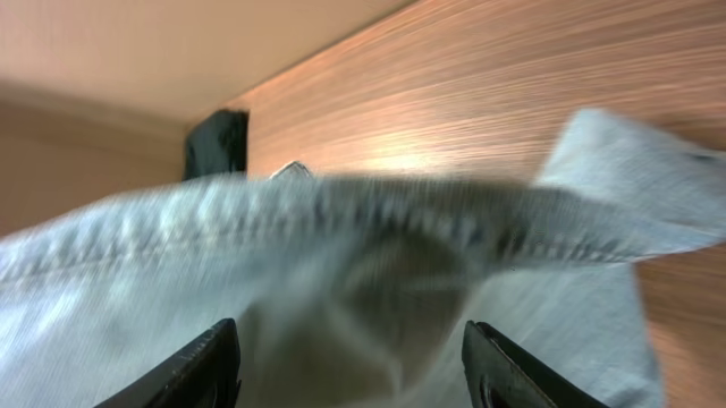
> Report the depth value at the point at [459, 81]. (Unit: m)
Maybe 0.338 m.
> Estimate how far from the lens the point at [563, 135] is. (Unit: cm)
About 26.5 cm.
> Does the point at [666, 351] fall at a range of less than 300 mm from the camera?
Yep.
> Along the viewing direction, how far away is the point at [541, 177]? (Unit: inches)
That's 10.7 in.
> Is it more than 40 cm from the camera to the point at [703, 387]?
Nope.
